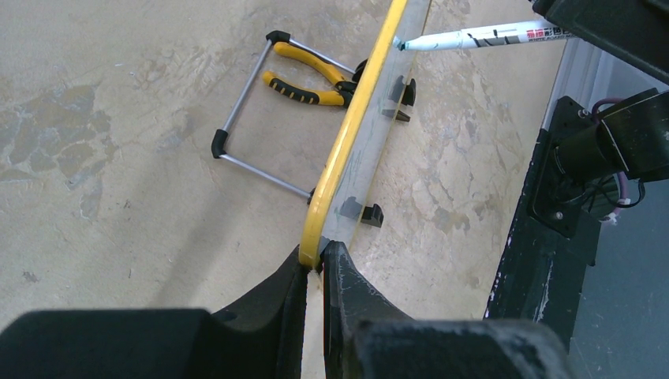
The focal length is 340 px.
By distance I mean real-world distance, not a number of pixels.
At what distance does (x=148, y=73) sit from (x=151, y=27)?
49 millimetres

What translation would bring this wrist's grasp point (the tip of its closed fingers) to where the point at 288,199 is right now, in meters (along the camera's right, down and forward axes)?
(-0.040, -0.018, 0.170)

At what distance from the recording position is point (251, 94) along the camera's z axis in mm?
333

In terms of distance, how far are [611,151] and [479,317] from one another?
234 mm

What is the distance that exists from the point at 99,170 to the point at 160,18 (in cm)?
15.9

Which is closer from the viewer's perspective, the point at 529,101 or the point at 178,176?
the point at 178,176

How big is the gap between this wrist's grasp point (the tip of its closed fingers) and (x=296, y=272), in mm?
44

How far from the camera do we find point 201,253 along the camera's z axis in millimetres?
283

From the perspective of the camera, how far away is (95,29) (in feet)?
0.984

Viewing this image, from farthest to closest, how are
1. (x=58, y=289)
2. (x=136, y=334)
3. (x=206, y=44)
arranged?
1. (x=206, y=44)
2. (x=58, y=289)
3. (x=136, y=334)

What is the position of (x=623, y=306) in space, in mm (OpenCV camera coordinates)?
(352, 142, 415)

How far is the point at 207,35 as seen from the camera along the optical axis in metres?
0.333

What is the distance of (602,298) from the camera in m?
0.407

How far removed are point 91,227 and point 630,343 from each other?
22.96 inches

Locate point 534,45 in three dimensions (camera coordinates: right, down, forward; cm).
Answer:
(28.8, -21.7, 49.7)

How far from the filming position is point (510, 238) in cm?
39.2

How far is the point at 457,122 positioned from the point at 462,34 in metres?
0.251

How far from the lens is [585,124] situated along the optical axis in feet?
1.545

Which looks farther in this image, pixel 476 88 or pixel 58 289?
pixel 476 88

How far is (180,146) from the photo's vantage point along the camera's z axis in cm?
29.9

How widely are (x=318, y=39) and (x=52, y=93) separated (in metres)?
0.250

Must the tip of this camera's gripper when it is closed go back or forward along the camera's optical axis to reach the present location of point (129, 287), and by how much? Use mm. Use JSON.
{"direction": "forward", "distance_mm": 112}

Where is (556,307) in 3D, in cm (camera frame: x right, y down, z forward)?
(24.7, 13.1, 38.2)

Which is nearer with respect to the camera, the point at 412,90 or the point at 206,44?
the point at 206,44

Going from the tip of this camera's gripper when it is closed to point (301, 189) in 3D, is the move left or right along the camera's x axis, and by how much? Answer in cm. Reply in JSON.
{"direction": "left", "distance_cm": 2.8}

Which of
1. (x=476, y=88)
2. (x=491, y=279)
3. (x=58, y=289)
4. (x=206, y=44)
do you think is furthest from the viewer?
(x=476, y=88)

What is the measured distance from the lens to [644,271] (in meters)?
0.444
